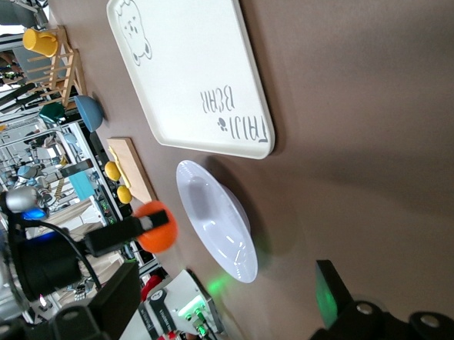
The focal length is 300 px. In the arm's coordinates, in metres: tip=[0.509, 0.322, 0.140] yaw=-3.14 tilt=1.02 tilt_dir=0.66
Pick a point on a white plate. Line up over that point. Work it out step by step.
White plate: at (216, 213)
Spot straight below the gripper: (373, 164)
Gap right in the image ≈ -0.229 m
Gap up in the image ≈ -0.252 m
Image right, in the arm's axes = (cos(yaw), sin(yaw)) = (cos(-3.14), sin(-3.14)) = (-1.000, -0.002)
Image up, in the arm's axes = (-sin(yaw), cos(yaw)) = (0.002, -1.000)
Move = gap right × image right + gap up × image up = -0.229 × (-1.000, -0.002) + (-0.252) × (0.002, -1.000) = (0.228, 0.252) m
Goal = tip + move = (0.509, 0.322) + (0.228, 0.252) = (0.737, 0.574) m
Length of the move = √(0.228² + 0.252²) = 0.340 m
Lined up already (within 0.02 m)? 0.340 ≥ 0.02, so no
